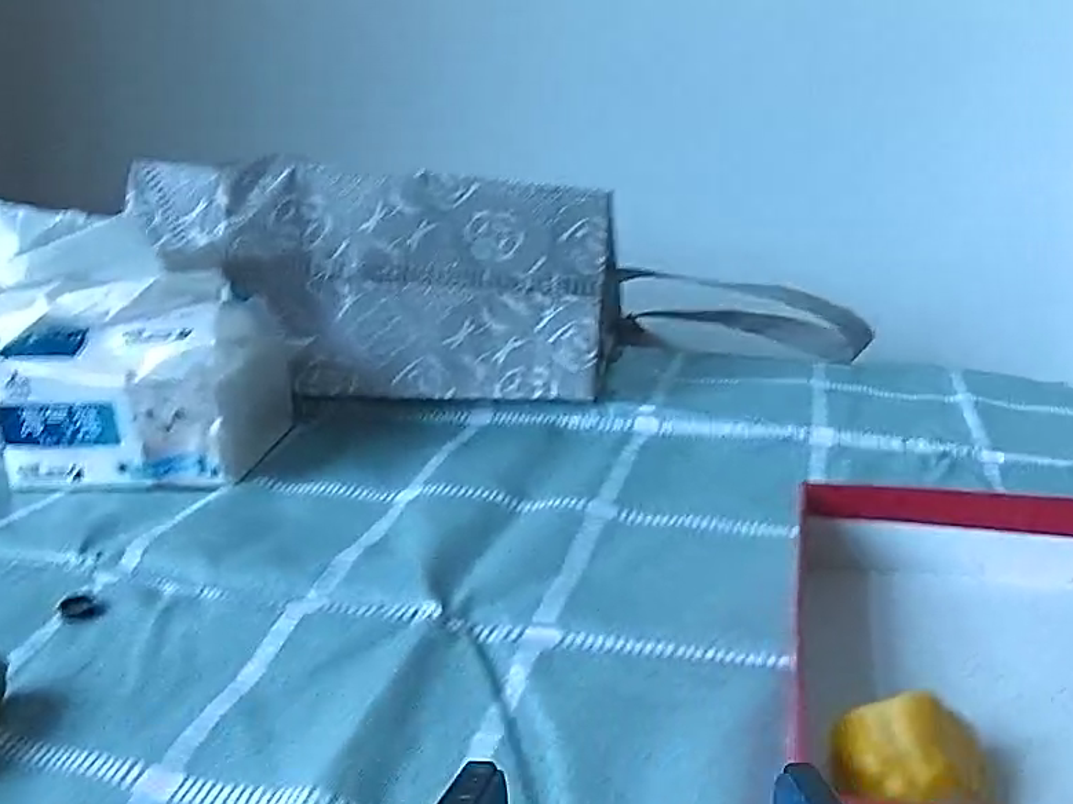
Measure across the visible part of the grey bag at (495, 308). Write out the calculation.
Physical span ≈ 11.7 cm
Edge pixels: (486, 398), (508, 183)
Span in the image = √((508 − 486)² + (398 − 183)²) = 216 px
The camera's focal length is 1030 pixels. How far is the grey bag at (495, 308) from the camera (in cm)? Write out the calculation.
Distance from the camera = focal length × physical span / span in the image = 1030 × 11.7 / 216 = 55.8 cm
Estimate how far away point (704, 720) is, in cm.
30.8
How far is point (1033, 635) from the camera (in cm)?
34.7
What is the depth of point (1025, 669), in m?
0.326
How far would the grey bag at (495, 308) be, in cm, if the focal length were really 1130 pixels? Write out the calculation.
Distance from the camera = focal length × physical span / span in the image = 1130 × 11.7 / 216 = 61.2 cm
